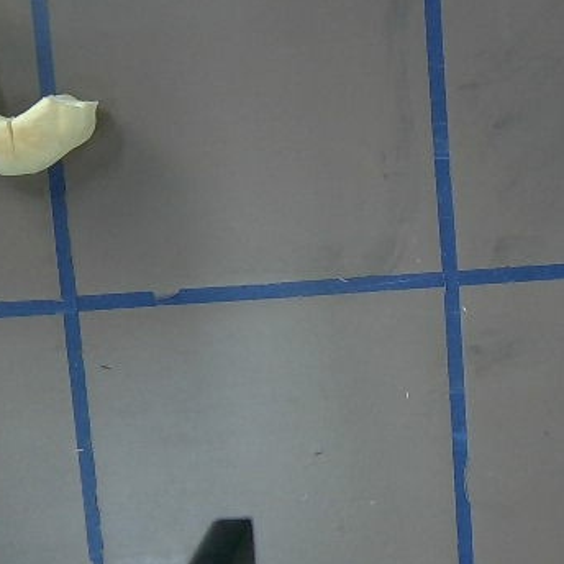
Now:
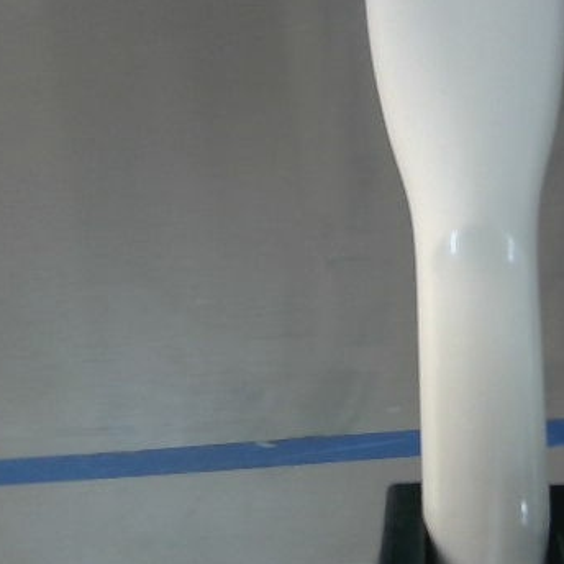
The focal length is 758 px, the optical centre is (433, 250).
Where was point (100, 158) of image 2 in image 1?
[252, 113]
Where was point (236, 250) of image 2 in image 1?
[329, 167]
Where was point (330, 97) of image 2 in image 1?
[385, 81]
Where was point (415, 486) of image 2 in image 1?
on the gripper
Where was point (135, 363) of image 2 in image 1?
[269, 232]
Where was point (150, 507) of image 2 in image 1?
[275, 317]
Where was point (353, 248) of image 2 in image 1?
[396, 167]
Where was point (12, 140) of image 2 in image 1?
[200, 102]
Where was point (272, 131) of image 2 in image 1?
[351, 100]
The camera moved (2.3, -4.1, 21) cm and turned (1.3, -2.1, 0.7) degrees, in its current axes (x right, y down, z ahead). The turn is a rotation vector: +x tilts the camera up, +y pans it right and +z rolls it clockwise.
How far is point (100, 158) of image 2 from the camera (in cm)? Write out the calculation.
Match in image 1: (252, 113)
Lens distortion: small
Without the rotation = (252, 113) rotated by (-1.3, 2.1, -0.7) degrees = (280, 134)
Shift in x = 280 − 100 = 180 px
Pixels from centre = 280 − 433 = -153 px
Depth = (focal length × move right − pixels from centre × move ahead) ÷ shift = (758 × 2.3 − (-153) × 21) ÷ 180 = (1743.4 − (-3213)) ÷ 180 = 4956.4 ÷ 180 = 27.5 cm
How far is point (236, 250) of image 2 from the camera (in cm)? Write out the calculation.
Match in image 1: (329, 167)
Lens distortion: small
Without the rotation = (329, 167) rotated by (-1.3, 2.1, -0.7) degrees = (356, 186)
Shift in x = 356 − 236 = 120 px
Pixels from centre = 356 − 433 = -77 px
Depth = (focal length × move right − pixels from centre × move ahead) ÷ shift = (758 × 2.3 − (-77) × 21) ÷ 120 = (1743.4 − (-1617)) ÷ 120 = 3360.4 ÷ 120 = 28.0 cm
